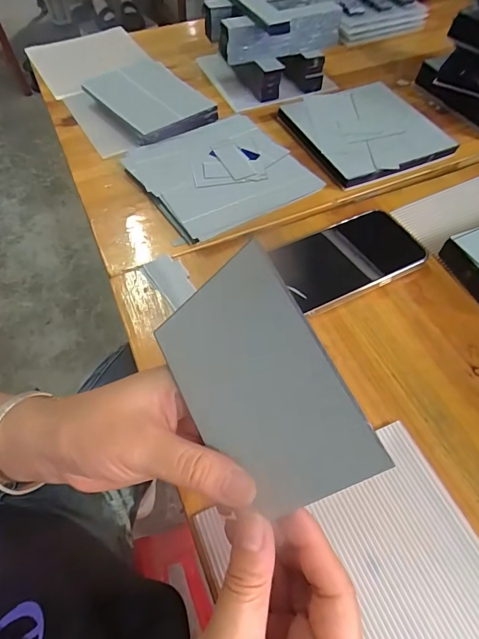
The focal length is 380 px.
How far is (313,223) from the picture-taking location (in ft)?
1.315

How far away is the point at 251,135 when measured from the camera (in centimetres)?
45.9

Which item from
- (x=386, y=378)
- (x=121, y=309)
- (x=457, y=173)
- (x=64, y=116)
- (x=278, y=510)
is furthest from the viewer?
(x=64, y=116)

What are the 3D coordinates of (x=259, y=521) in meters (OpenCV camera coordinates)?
(0.008, 0.086, 0.163)

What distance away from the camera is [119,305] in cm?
33.9

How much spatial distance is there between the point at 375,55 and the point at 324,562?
74.5 cm

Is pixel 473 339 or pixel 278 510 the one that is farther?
pixel 473 339

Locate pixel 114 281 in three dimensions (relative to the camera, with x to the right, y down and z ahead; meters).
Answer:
(-0.115, -0.035, 0.354)

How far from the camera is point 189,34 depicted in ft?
2.012

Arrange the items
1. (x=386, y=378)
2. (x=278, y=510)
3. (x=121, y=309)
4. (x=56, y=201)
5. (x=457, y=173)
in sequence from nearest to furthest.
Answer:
(x=278, y=510), (x=386, y=378), (x=121, y=309), (x=457, y=173), (x=56, y=201)

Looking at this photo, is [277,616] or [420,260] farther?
[420,260]

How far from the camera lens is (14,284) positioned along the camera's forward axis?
1354 mm

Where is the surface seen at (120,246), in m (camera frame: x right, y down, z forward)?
(-0.115, -0.071, 0.372)

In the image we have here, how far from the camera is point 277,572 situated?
7.51 inches

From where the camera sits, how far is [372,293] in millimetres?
347

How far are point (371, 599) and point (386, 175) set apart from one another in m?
0.393

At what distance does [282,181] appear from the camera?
1.365 feet

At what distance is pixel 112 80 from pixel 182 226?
0.870 feet

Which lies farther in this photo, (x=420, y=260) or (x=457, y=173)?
(x=457, y=173)

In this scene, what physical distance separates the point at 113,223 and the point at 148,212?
0.037 m

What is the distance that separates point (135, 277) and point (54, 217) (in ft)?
4.766

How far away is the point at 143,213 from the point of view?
15.63 inches

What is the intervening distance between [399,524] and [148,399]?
19.0 cm
